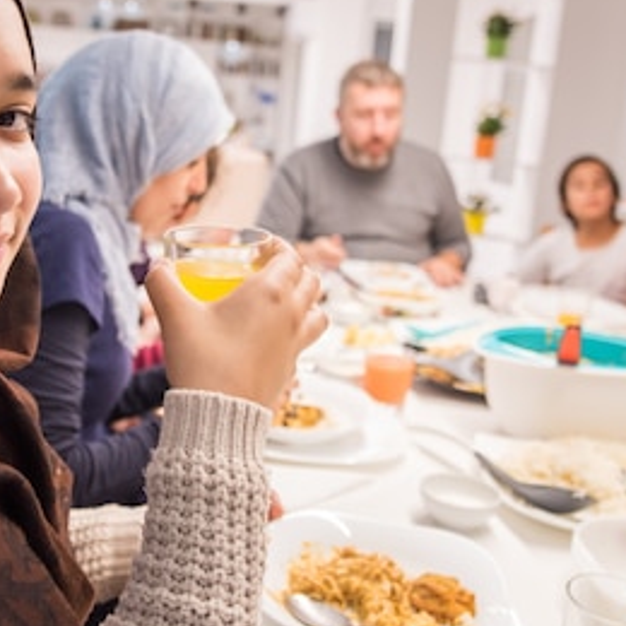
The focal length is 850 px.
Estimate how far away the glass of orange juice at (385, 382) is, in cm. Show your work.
Opposite edges: (389, 351), (389, 406)
Physical size parallel to the image plane ≈ 11.2 cm
Size in pixels = 406 - 351 = 55 px
Distance = focal length × physical size / size in pixels = 850 × 11.2 / 55 = 173.1 cm
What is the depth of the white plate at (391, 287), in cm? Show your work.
Opposite edges: (347, 284), (443, 291)
Physical size parallel to the image plane ≈ 32.5 cm
Size in pixels = √((443 - 347)² + (291 - 284)²) = 96 px
Distance = focal length × physical size / size in pixels = 850 × 32.5 / 96 = 287.8 cm
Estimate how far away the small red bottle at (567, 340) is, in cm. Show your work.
Opposite edges: (570, 313), (568, 366)
Physical size parallel to the image plane ≈ 9.5 cm
Size in pixels = √((570 - 568)² + (366 - 313)²) = 53 px
Distance = focal length × physical size / size in pixels = 850 × 9.5 / 53 = 152.4 cm
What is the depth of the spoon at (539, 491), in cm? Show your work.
Opposite edges: (474, 455), (593, 503)
Physical size parallel to the image plane ≈ 18.7 cm
Size in pixels = √((593 - 474)² + (503 - 455)²) = 128 px
Distance = focal length × physical size / size in pixels = 850 × 18.7 / 128 = 124.2 cm
